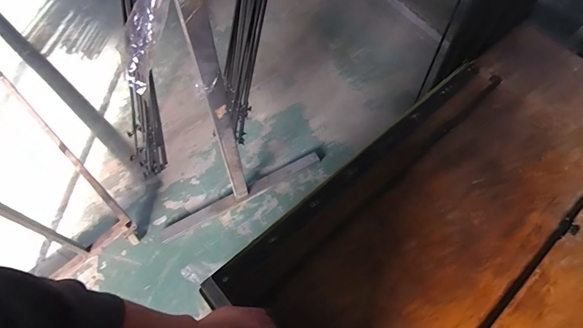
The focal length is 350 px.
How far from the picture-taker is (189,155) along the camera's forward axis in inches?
66.25

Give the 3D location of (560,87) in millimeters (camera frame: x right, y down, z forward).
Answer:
(736, -210, 955)

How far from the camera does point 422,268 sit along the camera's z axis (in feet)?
2.353

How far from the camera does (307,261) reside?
2.334 ft

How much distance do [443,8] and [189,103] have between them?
1561 millimetres

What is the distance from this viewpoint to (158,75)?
1.937 metres

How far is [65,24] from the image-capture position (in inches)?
79.49

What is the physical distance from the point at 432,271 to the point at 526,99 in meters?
0.563

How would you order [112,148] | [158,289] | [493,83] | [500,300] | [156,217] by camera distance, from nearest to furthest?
[500,300], [493,83], [158,289], [156,217], [112,148]

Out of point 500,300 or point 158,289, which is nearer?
point 500,300

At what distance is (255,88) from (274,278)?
1.333m

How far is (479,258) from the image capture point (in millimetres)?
731

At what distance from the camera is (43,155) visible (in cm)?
161.4

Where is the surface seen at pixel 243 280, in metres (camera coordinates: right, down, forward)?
(-0.095, 0.231, 0.696)

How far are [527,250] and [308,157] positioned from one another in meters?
1.030

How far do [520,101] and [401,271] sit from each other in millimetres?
587

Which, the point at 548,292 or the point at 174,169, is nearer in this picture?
the point at 548,292

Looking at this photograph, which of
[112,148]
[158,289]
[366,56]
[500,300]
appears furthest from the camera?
[366,56]

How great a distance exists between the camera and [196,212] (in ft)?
4.984

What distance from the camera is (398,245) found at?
0.732m

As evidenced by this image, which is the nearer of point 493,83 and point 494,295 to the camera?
point 494,295

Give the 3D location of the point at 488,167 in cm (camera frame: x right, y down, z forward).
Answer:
(47.1, 0.9, 83.3)

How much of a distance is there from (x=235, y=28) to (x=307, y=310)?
83.6 cm
